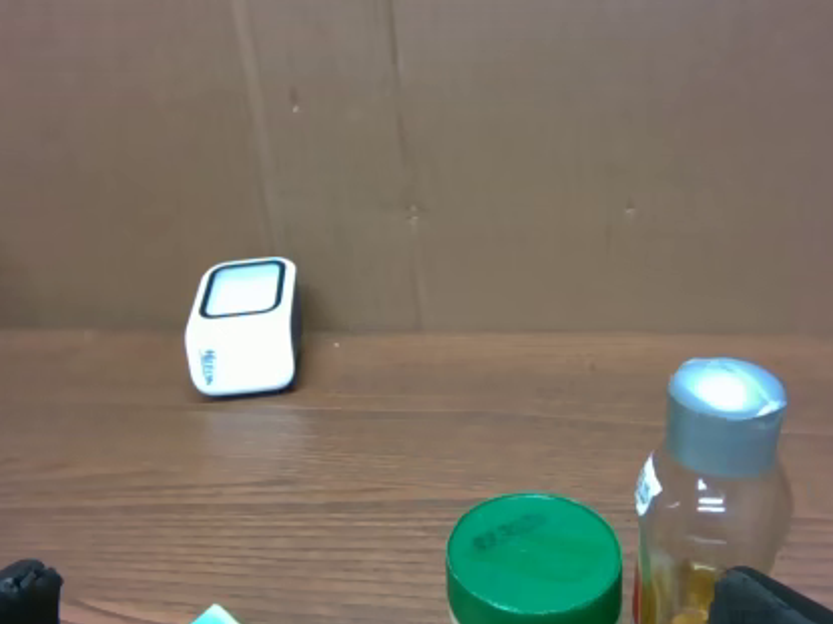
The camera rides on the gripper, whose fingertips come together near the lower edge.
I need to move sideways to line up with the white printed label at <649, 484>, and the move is 7.9 cm to the right.
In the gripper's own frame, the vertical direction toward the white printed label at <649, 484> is down.
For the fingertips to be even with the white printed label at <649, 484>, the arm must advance 10.0 cm.
